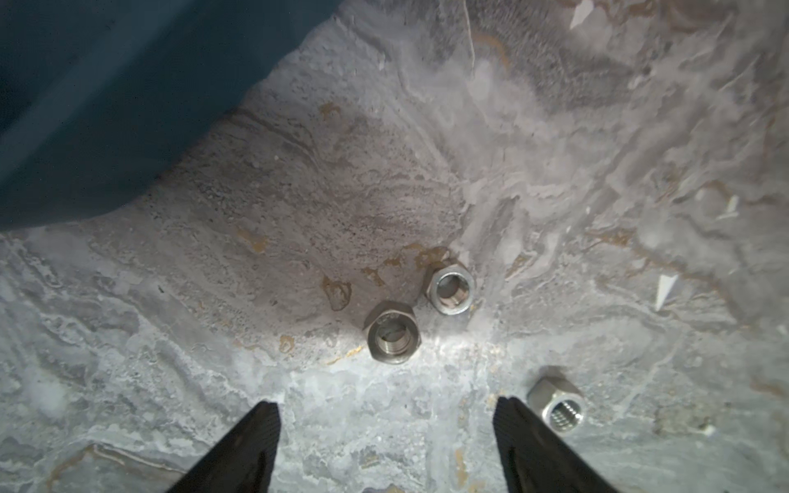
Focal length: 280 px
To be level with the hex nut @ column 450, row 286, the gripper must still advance 5 centimeters.
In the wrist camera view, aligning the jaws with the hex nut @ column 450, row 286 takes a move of 3 centimeters to the right and 2 centimeters up.
